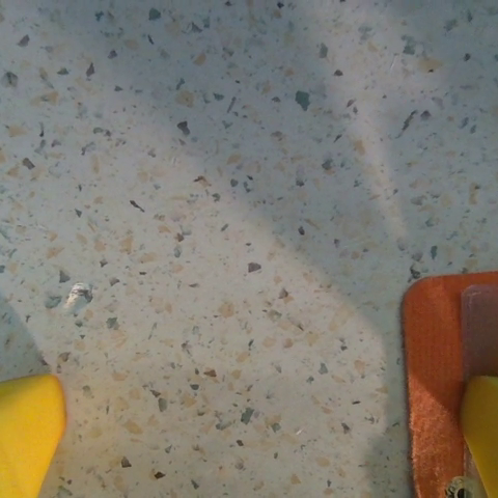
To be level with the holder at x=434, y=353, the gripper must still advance 0.2 inches.
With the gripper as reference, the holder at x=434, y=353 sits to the right.
